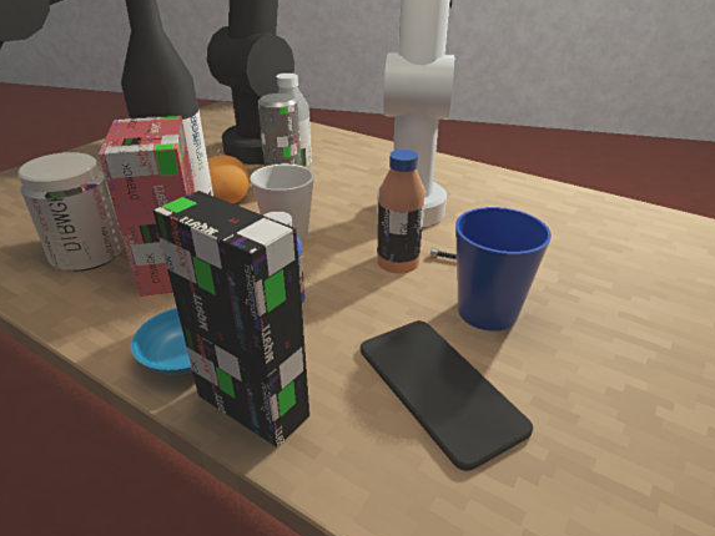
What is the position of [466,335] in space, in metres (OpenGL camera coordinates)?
(0.107, -0.067, -0.514)

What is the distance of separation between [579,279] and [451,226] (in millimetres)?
179

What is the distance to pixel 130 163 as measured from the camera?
0.488 metres

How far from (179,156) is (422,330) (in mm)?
284

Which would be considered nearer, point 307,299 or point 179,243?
point 179,243

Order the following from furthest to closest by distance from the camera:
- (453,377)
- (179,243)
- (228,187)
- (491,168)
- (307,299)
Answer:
(491,168)
(228,187)
(307,299)
(453,377)
(179,243)

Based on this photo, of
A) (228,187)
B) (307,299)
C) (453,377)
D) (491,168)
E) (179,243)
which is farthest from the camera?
(491,168)

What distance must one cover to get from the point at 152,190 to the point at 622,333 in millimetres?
480

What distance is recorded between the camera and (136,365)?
48.0 cm

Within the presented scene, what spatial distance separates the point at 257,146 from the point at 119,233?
294 mm

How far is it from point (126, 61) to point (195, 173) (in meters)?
0.135

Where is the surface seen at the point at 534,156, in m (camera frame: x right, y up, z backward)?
(0.926, 0.583, -2.721)

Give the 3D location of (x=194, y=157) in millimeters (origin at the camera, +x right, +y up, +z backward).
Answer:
(-190, 129, -617)

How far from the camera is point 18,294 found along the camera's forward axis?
0.569 meters

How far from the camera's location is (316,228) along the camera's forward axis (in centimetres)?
69.0

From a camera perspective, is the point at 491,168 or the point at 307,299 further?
the point at 491,168

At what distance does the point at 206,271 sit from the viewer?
345mm

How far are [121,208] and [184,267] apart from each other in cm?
19.2

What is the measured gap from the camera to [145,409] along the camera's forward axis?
438mm

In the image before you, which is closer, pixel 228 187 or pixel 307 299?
pixel 307 299

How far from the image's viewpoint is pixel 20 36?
575mm

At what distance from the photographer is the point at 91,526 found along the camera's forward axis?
1067mm

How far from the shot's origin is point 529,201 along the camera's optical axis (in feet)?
2.491
